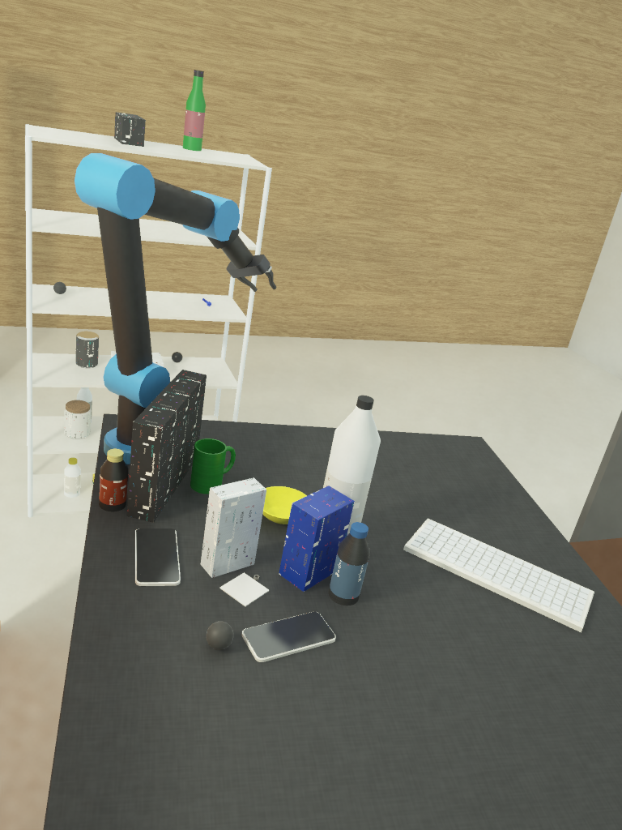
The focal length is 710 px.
Prompt: camera to point [315, 495] distance pls
(Unit: metres)
Response: It's about 1.26 meters away.

Prompt: Work out how far the keyboard at [502, 574] is from point [126, 471]. (Unit: metres)
Response: About 0.76 meters apart.

Prompt: Give the 3D distance separating the bottle at [354, 456] and the box at [315, 536]. (Unit: metres)
Response: Straight line: 0.18 meters.

Prompt: Distance of the phone at [156, 558] from the lens (metres)?
Response: Approximately 1.26 meters.

